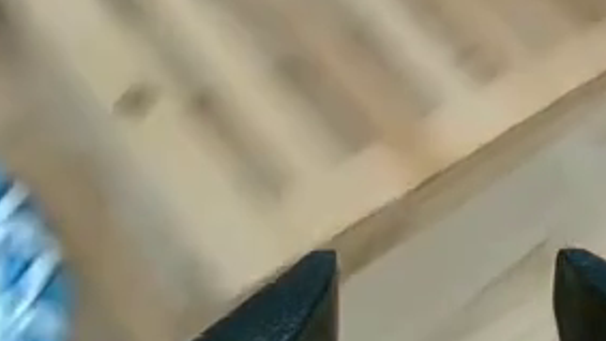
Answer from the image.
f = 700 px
Q1. Could you tell me how far apart the spot at <577, 1> and the spot at <185, 16> really are? A rough figure will do.
A1. 0.14 m.

Q2. Along the viewing direction, how far away is the spot at <185, 16>? A rough figure will do.
A2. 0.19 m.

Q3. What's the distance to the spot at <452, 91> from the camera position? A rough figure will do.
A3. 0.20 m.

Q4. How much distance separates the camera from the spot at <210, 224>? A rough figure will do.
A4. 0.17 m.

Q5. I want the depth gap: how far behind the spot at <236, 144> is the spot at <491, 82>? A rough figure will do.
A5. 0.03 m.

